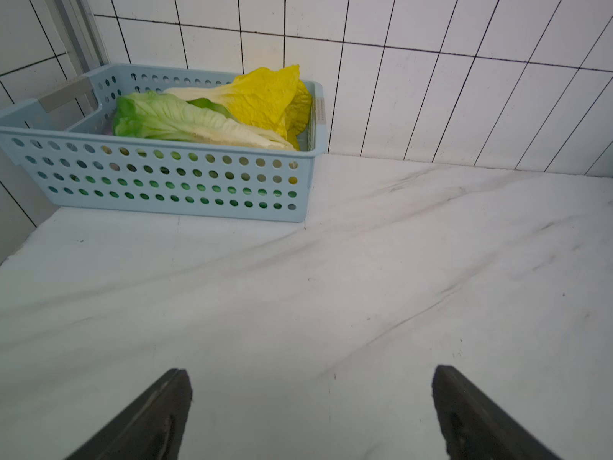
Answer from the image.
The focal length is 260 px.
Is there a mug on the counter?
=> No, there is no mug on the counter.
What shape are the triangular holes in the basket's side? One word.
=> Round
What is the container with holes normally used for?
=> Holding or storing items
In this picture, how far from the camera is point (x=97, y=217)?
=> Point (x=97, y=217) sits about 26.2 centimetres away.
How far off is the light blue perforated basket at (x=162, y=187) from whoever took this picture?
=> 25.5 centimetres or so.
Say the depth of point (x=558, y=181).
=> Somewhere near 41.3 centimetres.
